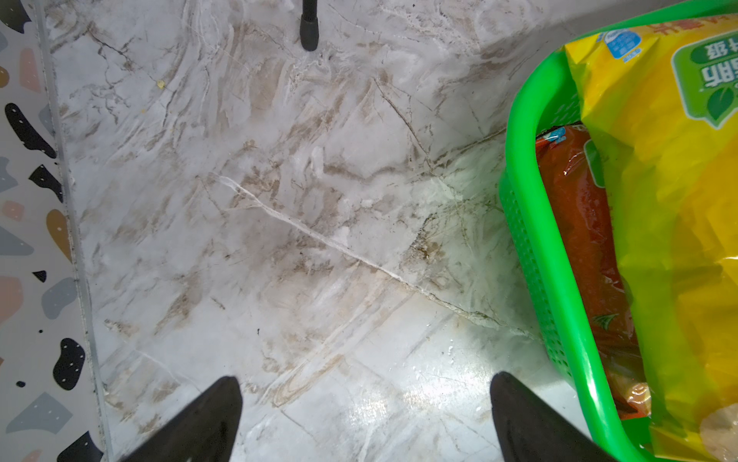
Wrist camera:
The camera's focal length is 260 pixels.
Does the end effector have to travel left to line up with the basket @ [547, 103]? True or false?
false
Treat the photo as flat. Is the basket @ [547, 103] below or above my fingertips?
above
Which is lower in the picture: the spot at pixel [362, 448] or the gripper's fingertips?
the spot at pixel [362, 448]
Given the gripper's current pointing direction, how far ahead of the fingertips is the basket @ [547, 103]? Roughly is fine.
11 centimetres
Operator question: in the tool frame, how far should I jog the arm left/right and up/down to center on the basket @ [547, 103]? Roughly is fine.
11 centimetres to the right, 9 centimetres up
